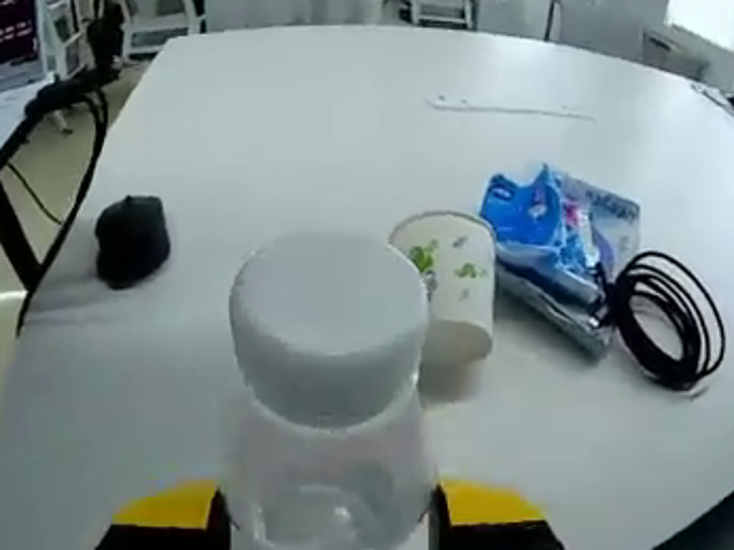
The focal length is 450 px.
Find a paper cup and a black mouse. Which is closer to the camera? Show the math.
Paper cup: at (450, 245), depth ≈ 25.5 cm
Black mouse: at (130, 230), depth ≈ 32.0 cm
Compare the depths: 25.5 < 32.0
Answer: paper cup
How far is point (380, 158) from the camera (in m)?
0.460
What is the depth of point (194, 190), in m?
0.411
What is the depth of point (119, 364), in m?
0.265
